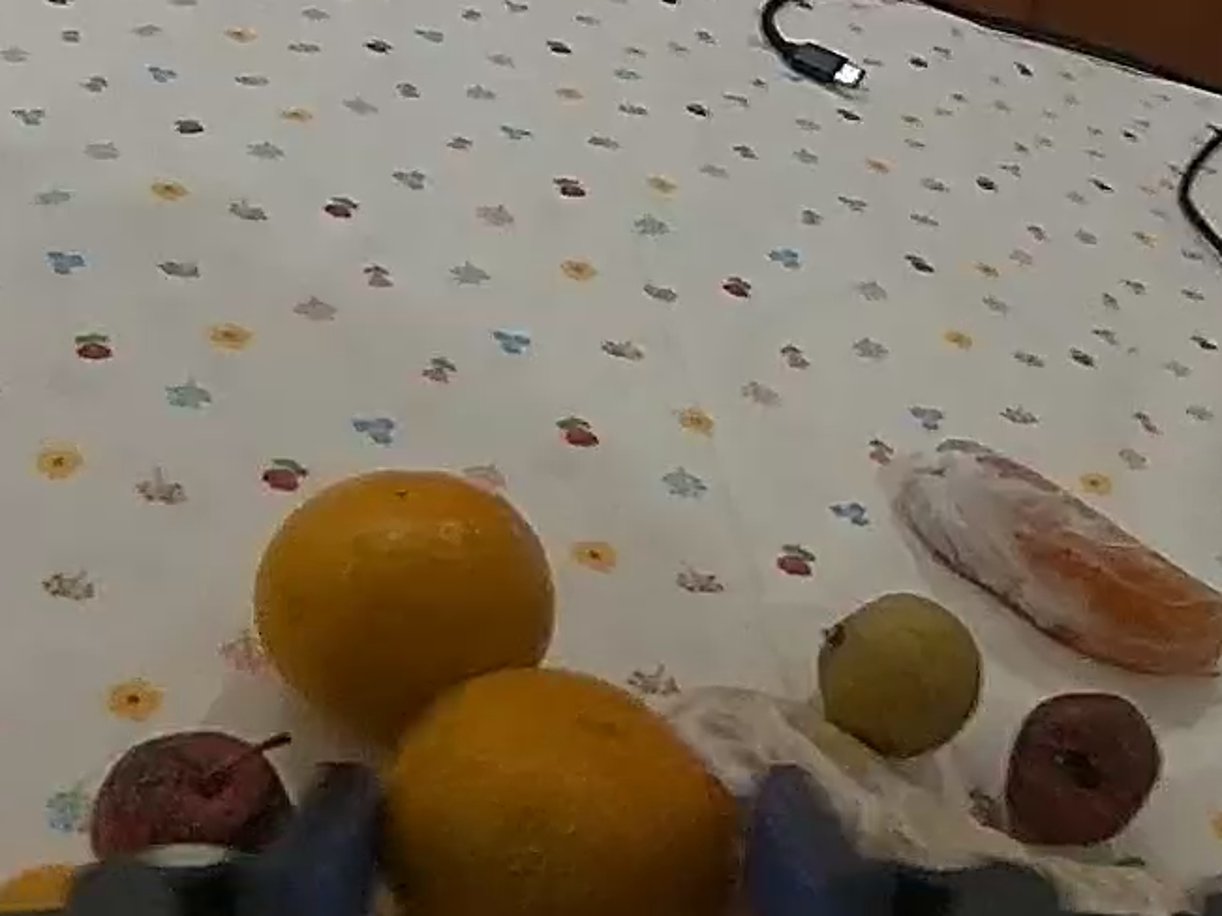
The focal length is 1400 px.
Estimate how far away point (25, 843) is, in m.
0.16
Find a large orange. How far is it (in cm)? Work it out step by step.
Pixel: (393, 590)
Edge pixels: (273, 658), (527, 525)
Apparent size = √((527 - 273)² + (658 - 525)²) = 287 px
Actual size ≈ 3.6 cm
Depth = focal length · actual size / apparent size = 1400 · 3.6 / 287 = 17.6 cm
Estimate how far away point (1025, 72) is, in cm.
46.9
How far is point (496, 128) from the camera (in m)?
0.33
